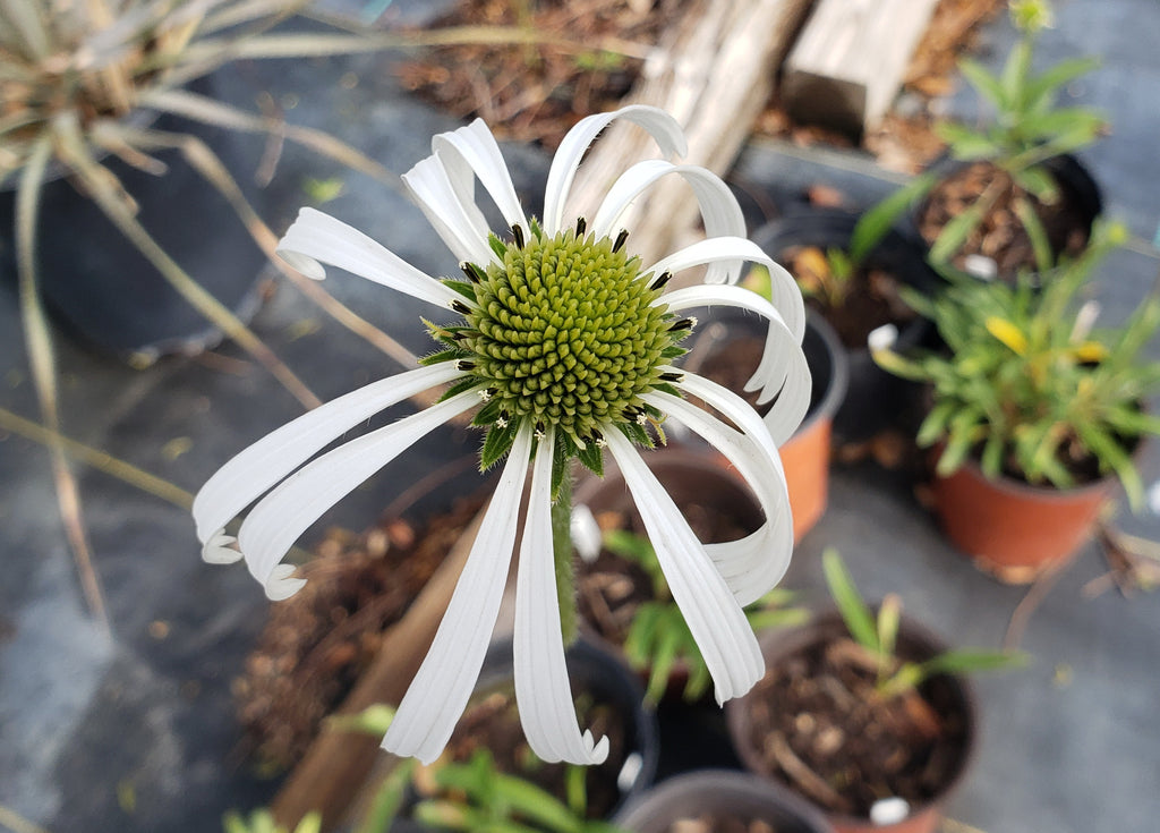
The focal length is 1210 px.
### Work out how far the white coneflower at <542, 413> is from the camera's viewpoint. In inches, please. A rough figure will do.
About 6 in.

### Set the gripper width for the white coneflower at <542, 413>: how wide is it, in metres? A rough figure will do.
0.08 m

